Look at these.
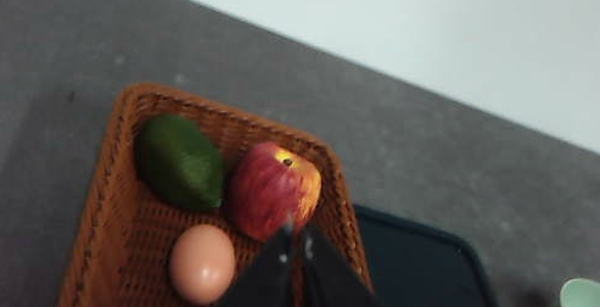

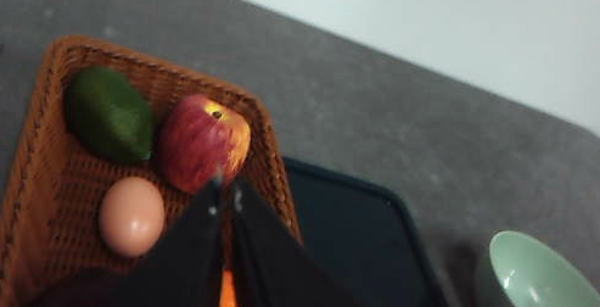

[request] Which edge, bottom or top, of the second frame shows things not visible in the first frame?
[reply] Bottom.
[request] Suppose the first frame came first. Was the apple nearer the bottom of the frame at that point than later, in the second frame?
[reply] Yes.
